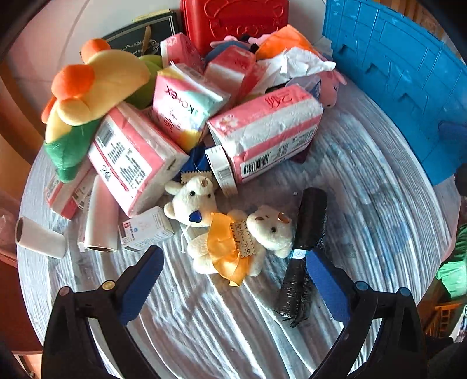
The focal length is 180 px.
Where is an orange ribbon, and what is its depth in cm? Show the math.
Location: (234, 267)
Opposite edges: (212, 216), (241, 282)
Size in the image = √((241 - 212)² + (282 - 216)²) = 72 px
Real size ≈ 6.9 cm
Depth = focal length × real size / size in the image = 180 × 6.9 / 72 = 17.2 cm
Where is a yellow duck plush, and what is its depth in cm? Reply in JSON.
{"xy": [98, 90], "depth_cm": 11.0}
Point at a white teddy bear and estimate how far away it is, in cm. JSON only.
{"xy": [270, 228], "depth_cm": 16.7}
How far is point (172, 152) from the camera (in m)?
0.158
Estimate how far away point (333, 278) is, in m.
0.074
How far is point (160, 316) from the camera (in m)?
0.162
